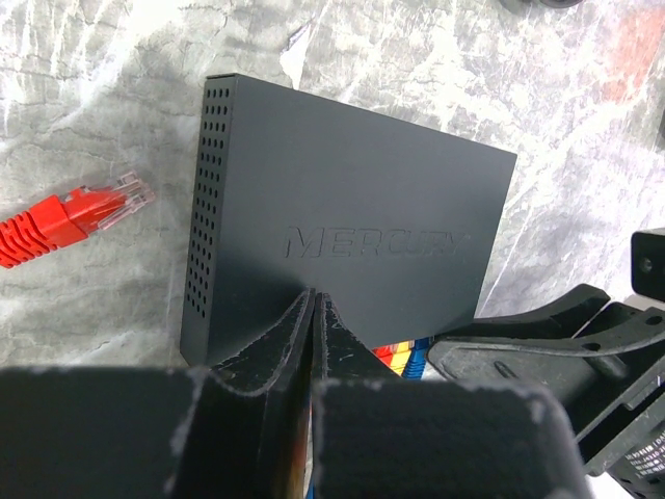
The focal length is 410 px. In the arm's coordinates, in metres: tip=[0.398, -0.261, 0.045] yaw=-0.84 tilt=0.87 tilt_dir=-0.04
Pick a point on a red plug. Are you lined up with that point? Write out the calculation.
Red plug: pixel (58, 222)
Where the gripper would land if it went straight down: (272, 277)
Offset right in the image: about -0.072 m
Offset up in the image: about 0.036 m
Image right, in the arm's axes = (cos(yaw), sin(yaw)) = (cos(-0.84), sin(-0.84)) = (0.667, -0.745)
Image up, in the arm's axes = (-sin(yaw), cos(yaw)) = (0.745, 0.667)
Move = offset right * image right + offset up * image up = -0.072 * (0.667, -0.745) + 0.036 * (0.745, 0.667) = (-0.021, 0.078) m
New position = tip + move = (0.398, -0.261) + (-0.021, 0.078) = (0.377, -0.183) m
Length of the move = sqrt((-0.021)^2 + 0.078^2) = 0.081 m
Lined up (within 0.02 m)? 0.081 >= 0.02, so no
